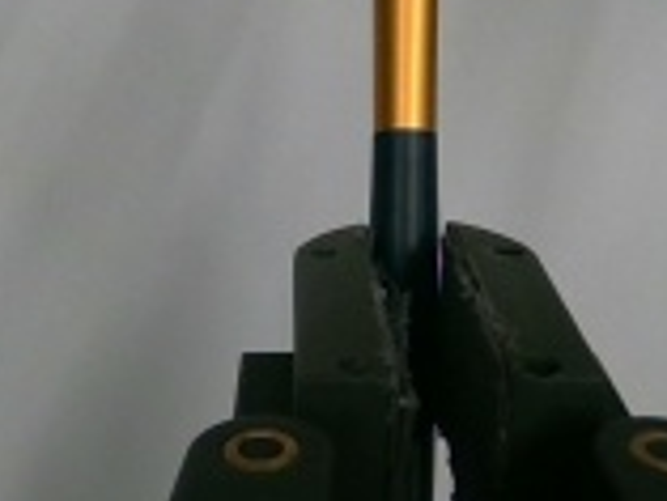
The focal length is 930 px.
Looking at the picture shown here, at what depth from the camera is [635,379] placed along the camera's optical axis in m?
0.174

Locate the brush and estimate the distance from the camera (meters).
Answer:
[405, 10], 0.088 meters

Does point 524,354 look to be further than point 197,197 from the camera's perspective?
No

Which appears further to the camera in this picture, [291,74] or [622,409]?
[291,74]

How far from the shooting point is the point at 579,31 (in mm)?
188

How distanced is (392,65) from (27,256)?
0.110 meters

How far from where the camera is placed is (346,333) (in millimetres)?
80

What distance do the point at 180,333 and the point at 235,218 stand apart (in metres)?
0.024

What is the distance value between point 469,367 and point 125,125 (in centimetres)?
11.7

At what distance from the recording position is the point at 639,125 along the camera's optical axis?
185 mm

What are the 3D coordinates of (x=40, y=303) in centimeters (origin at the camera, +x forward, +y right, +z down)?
(17.4, -5.5, 1.0)

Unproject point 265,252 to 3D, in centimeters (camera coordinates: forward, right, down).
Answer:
(17.7, -1.3, 0.0)

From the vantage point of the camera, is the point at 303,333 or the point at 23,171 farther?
the point at 23,171

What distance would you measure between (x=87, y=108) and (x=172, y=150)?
0.019 meters

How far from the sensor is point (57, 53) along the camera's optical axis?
0.605ft

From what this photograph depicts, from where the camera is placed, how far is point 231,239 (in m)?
0.177

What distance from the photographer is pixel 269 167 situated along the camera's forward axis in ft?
0.592

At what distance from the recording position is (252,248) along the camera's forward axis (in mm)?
177
